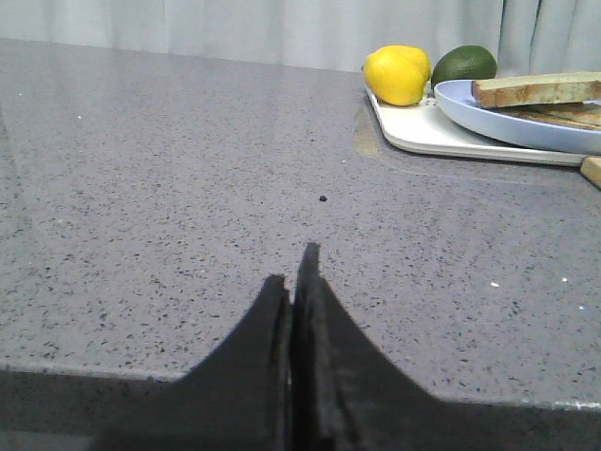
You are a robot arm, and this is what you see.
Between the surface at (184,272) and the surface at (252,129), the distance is 23.6cm.
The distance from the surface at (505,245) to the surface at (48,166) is 31.8cm.
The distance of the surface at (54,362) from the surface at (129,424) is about 15.6cm.
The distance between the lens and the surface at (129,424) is 5.6cm.
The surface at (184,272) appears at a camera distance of 24.5cm.
